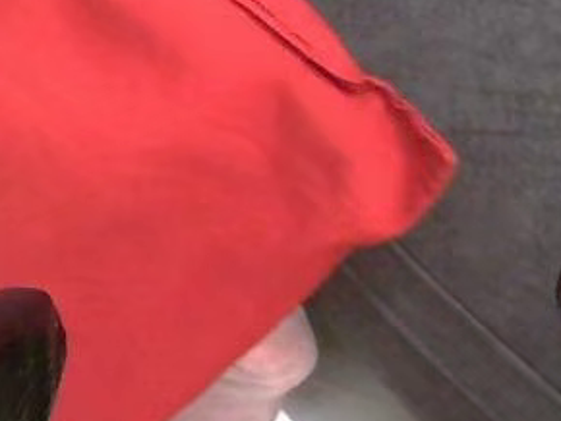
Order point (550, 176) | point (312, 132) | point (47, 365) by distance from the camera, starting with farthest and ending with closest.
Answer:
point (550, 176)
point (312, 132)
point (47, 365)

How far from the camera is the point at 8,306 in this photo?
8.5 centimetres

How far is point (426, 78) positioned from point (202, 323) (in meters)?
0.11

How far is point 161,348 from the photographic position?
10.43 inches

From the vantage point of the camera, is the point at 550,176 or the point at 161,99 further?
the point at 550,176

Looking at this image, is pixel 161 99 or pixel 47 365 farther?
pixel 161 99

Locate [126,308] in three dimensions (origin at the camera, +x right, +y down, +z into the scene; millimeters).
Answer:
(-52, 33, 258)

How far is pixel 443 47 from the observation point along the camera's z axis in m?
0.28

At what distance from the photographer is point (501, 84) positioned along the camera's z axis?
274 millimetres

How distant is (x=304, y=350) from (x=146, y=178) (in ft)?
0.59

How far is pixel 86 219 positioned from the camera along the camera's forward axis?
0.25 m

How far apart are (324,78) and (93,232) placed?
0.289 ft

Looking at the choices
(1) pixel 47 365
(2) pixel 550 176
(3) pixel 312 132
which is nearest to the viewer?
(1) pixel 47 365

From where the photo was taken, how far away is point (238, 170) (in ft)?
0.73

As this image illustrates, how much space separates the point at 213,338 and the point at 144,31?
0.10 m

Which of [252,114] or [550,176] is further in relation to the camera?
[550,176]

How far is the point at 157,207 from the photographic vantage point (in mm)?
235

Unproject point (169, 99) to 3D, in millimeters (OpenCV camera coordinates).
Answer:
(-33, -32, 227)

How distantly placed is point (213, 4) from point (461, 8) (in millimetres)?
95

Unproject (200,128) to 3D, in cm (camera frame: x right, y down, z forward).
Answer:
(-2.3, -2.3, 22.4)

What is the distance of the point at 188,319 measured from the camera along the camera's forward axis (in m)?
0.25

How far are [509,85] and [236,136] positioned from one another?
10.5 centimetres

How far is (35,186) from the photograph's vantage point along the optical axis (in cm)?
25.0
